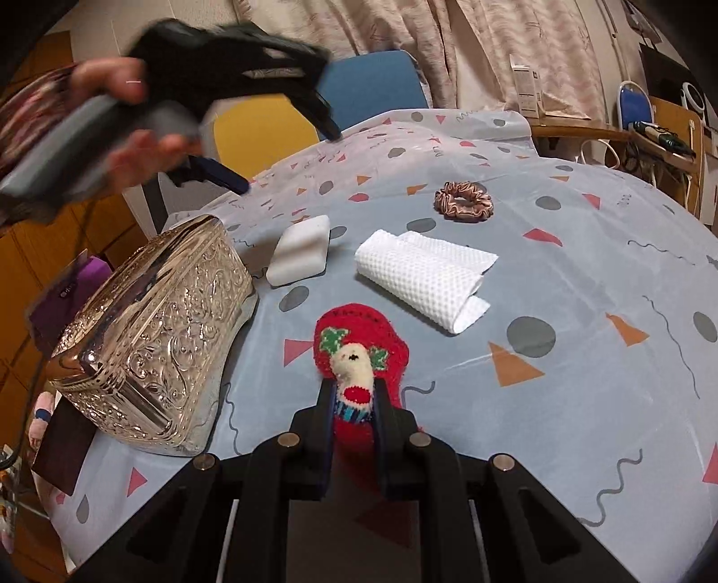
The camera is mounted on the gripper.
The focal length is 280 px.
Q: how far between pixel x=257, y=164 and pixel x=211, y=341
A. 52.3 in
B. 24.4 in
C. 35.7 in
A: C.
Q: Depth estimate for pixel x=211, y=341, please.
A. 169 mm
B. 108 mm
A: A.
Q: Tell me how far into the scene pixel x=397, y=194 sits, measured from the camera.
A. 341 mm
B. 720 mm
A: A.
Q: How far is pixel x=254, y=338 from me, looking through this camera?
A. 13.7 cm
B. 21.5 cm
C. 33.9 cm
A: B.
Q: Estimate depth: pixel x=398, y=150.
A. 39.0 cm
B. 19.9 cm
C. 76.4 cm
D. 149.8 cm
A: A.
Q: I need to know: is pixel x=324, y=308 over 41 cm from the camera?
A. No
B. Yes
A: A.
